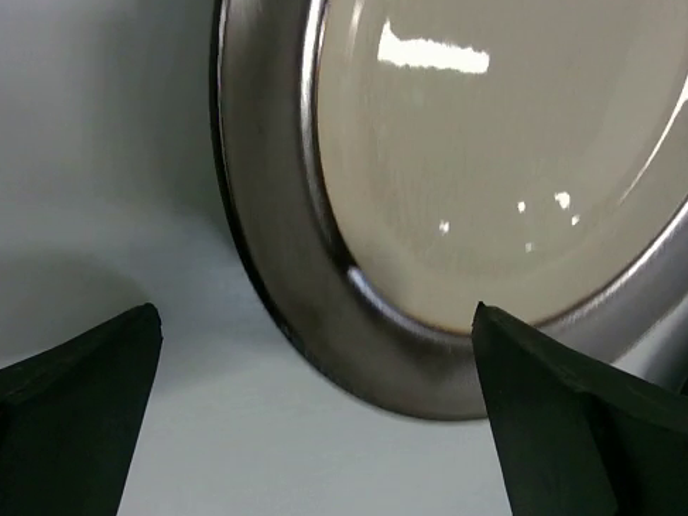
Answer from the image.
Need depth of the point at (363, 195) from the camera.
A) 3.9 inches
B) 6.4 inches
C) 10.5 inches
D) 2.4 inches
B
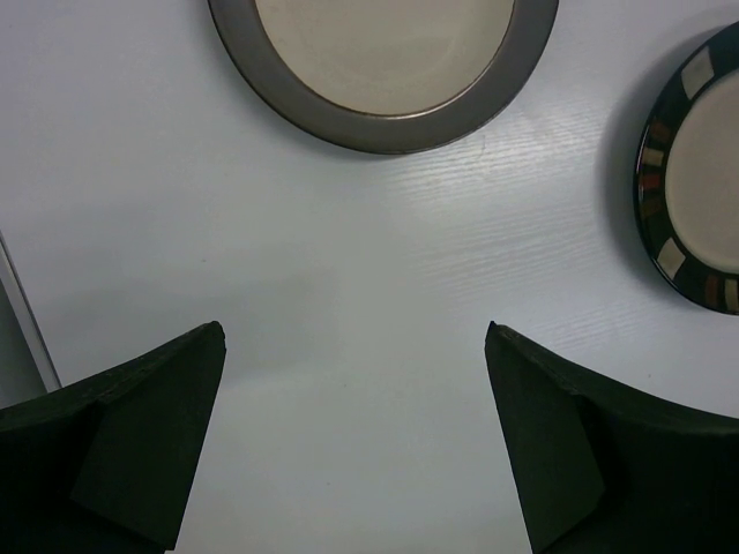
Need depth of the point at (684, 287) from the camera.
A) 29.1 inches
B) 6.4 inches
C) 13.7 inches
C
